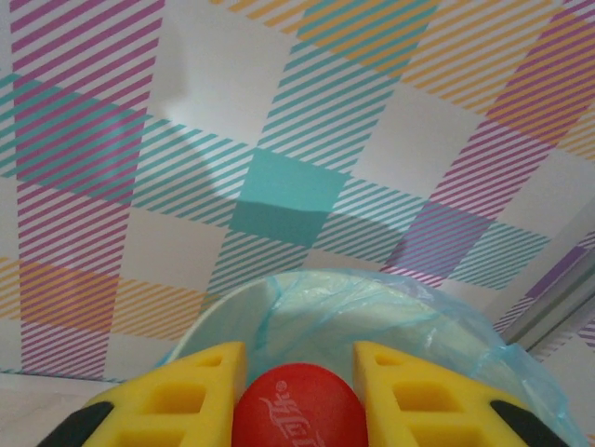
Prompt: What's the depth to the surface at <426, 42>? Report lengths in cm.
Response: 26.8 cm.

Prompt: Is the surface at <163, 312> further back in the scene than the surface at <344, 321>? Yes or no?
Response: Yes

Prompt: how about the surface at <316, 199>, is it farther than 21 cm from the camera
Yes or no?
Response: Yes

Prompt: Say the depth of the surface at <259, 400>. Report lengths in cm.
Response: The surface at <259, 400> sits about 7.7 cm away.

Prompt: how far away is the surface at <312, 212> from the camera in this shot
Report lengths in cm.
Response: I'd say 34.8 cm.

Prompt: is the camera less than 70 cm away from the surface at <389, 235>
Yes or no?
Response: Yes

